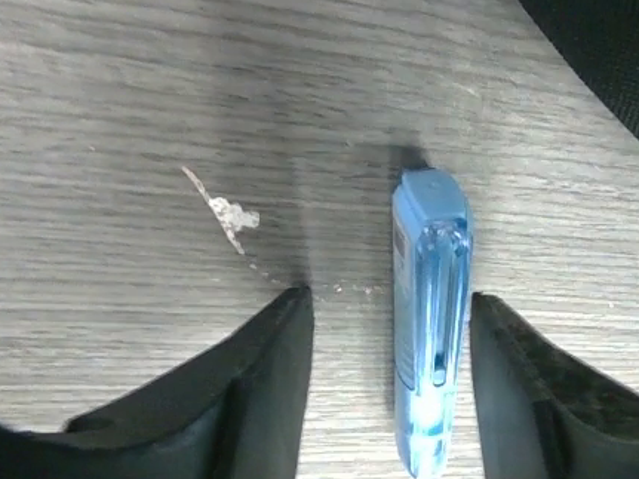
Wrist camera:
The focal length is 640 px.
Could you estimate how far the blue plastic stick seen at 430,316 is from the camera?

13 cm

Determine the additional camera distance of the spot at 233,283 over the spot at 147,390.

6 cm

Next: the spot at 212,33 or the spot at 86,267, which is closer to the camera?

the spot at 212,33

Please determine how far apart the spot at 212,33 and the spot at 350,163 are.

4 cm

